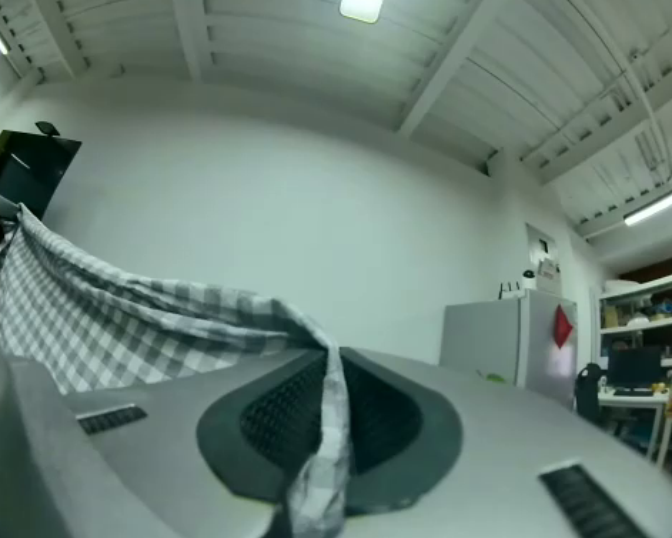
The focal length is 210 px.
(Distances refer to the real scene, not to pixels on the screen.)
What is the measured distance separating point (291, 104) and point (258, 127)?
334 mm

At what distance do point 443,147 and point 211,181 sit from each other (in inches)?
68.94

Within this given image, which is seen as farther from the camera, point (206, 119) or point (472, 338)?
point (206, 119)

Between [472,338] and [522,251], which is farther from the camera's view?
[522,251]

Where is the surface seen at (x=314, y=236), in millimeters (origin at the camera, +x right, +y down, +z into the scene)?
(-112, -171, 1106)

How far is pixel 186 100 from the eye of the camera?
42.28 inches

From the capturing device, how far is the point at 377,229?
1198 millimetres

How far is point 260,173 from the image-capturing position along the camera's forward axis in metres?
1.103

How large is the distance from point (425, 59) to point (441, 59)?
166mm

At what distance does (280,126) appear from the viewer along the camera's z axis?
3.925 feet

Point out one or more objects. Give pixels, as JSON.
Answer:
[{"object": "cloth", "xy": [106, 316]}]

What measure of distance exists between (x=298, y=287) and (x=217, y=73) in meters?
1.823

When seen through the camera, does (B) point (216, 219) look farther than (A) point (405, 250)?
No

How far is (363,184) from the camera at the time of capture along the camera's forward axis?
48.76 inches

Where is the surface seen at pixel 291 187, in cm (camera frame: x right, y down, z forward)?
(-25.0, -45.3, 113.0)

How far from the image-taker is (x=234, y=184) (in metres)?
1.058

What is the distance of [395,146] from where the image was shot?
4.520 feet

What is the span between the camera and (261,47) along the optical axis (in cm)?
98.9
